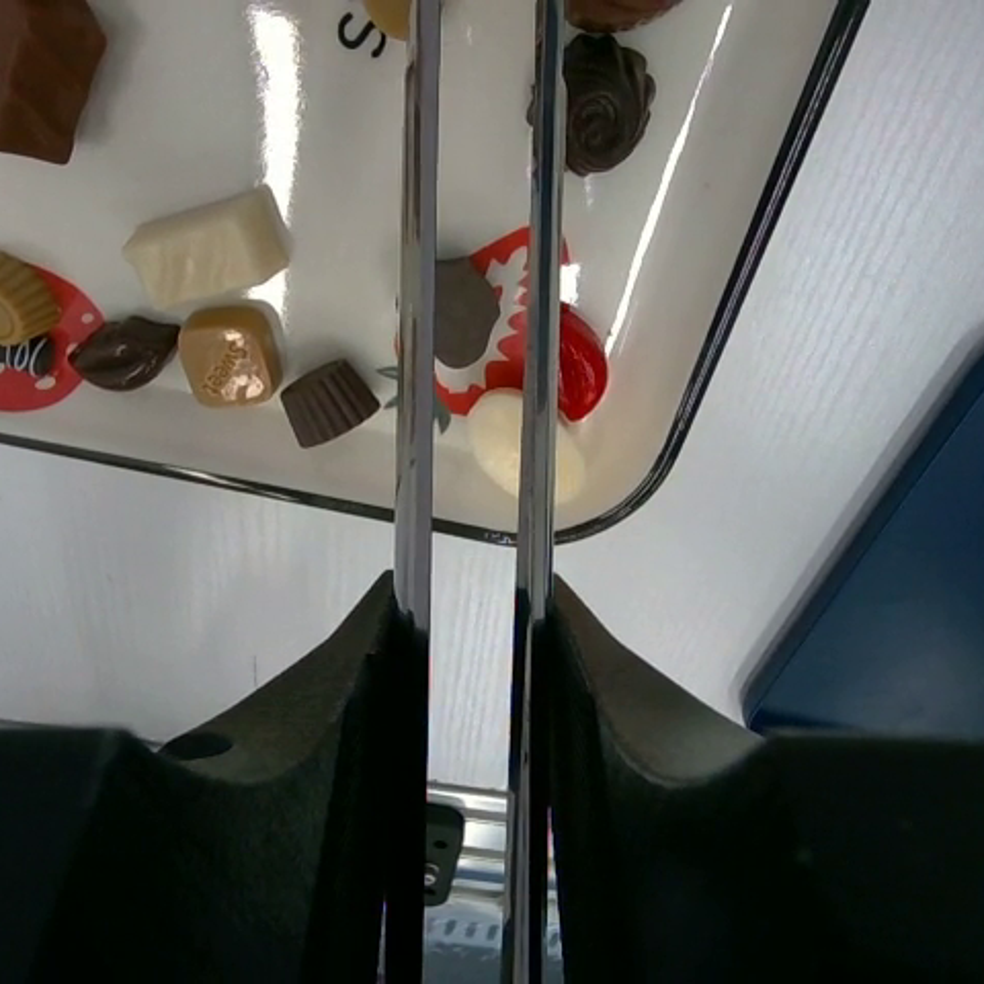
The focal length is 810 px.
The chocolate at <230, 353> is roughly 3 centimetres across.
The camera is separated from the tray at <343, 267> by 21 centimetres.
